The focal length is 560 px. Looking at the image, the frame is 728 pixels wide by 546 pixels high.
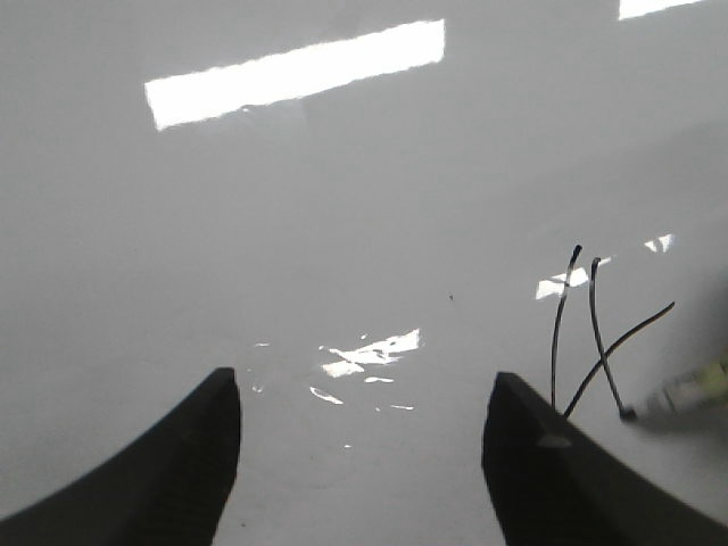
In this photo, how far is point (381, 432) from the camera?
24.4cm

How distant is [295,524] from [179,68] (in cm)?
19.8

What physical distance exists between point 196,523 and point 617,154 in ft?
0.90

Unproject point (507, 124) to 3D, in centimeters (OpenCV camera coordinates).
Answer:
(7.1, -6.3, 28.1)

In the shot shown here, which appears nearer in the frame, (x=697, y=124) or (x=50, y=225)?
(x=50, y=225)

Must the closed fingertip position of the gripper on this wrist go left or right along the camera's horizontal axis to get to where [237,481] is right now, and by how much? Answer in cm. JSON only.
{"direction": "left", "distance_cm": 5.1}

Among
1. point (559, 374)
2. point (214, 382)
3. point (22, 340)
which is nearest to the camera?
point (214, 382)

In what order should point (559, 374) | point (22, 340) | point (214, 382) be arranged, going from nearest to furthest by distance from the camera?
point (214, 382) → point (22, 340) → point (559, 374)

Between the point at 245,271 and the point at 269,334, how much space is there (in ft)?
0.10

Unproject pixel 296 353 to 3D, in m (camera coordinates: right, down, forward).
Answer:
(-0.030, 0.044, 0.242)

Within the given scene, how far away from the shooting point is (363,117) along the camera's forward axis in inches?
10.47

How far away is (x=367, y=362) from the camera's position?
24.8cm

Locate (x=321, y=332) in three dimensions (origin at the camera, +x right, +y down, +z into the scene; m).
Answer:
(-0.019, 0.036, 0.246)

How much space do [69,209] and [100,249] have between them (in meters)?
0.02

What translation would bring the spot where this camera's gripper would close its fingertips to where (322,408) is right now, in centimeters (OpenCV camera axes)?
(-1.8, 3.5, 12.4)

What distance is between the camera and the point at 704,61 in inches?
12.43

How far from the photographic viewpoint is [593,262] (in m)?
0.28

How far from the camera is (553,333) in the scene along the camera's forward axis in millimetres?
271

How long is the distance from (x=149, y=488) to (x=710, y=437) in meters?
0.29

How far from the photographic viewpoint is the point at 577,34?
298 millimetres

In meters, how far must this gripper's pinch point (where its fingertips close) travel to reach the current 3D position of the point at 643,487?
0.06

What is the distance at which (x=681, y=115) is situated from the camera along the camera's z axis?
30.5 cm

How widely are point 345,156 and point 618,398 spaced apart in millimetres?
175

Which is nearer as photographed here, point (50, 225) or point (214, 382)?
point (214, 382)

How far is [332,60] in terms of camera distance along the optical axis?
10.51 inches

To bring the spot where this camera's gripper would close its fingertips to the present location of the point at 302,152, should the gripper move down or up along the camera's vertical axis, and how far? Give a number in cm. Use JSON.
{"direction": "up", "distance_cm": 7.8}

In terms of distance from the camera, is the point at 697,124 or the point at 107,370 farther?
the point at 697,124
